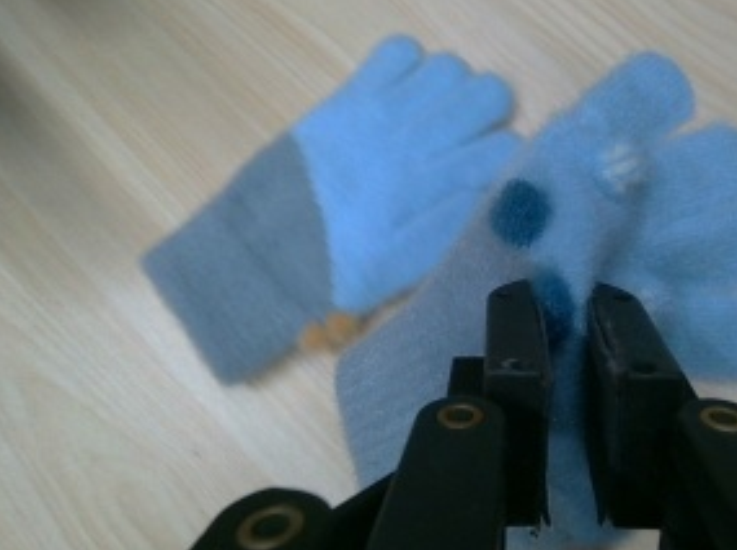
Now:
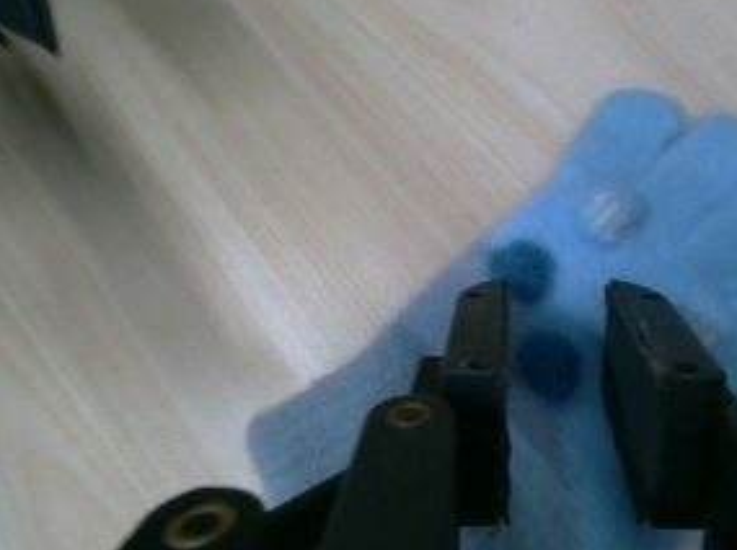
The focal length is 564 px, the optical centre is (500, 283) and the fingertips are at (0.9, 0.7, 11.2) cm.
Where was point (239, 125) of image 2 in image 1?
[108, 61]
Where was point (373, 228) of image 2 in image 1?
[211, 127]
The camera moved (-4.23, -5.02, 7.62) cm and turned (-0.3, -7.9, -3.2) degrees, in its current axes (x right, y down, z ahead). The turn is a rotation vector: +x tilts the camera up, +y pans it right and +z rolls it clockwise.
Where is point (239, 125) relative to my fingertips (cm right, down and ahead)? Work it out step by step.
In image 1: (108, 61)
Lens distortion: small
Corrected for the turn = (108, 61) rotated by (0.3, 7.9, 3.2) degrees = (225, 57)
Shift in y = 57 - 125 = -68 px
Pixels from centre = 57 - 283 = -226 px
Depth = (focal length * move down - pixels from centre * move ahead) / shift = (564 * (-5.02) - (-226) * 7.62) / (-68) = (-2831.28 - (-1722.12)) / (-68) = -1109.16 / (-68) = 16.3 cm
Right of the camera = (x - centre x) * depth / focal length = (239 - 500) * 16.3 / 564 = -7.5 cm
Down from the camera = (y - centre y) * depth / focal length = (125 - 283) * 16.3 / 564 = -4.6 cm
From the fingertips = (right, down, depth) - fingertips = (-7.5, -4.6, 16.3) - (0.9, 0.7, 11.2) = (-8.4, -5.3, 5.1) cm
Between the fingers? no
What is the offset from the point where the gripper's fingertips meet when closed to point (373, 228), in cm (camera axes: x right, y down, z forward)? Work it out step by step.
In image 1: (211, 127)
Lens distortion: small
Corrected for the turn = (211, 127) rotated by (0.3, 7.9, 3.2) degrees = (311, 120)
Shift in y = 120 - 228 = -108 px
Pixels from centre = 120 - 283 = -163 px
Depth = (focal length * move down - pixels from centre * move ahead) / shift = (564 * (-5.02) - (-163) * 7.62) / (-108) = (-2831.28 - (-1242.06)) / (-108) = -1589.22 / (-108) = 14.7 cm
Right of the camera = (x - centre x) * depth / focal length = (373 - 500) * 14.7 / 564 = -3.3 cm
Down from the camera = (y - centre y) * depth / focal length = (228 - 283) * 14.7 / 564 = -1.4 cm
From the fingertips = (right, down, depth) - fingertips = (-3.3, -1.4, 14.7) - (0.9, 0.7, 11.2) = (-4.2, -2.1, 3.5) cm
Between the fingers? no
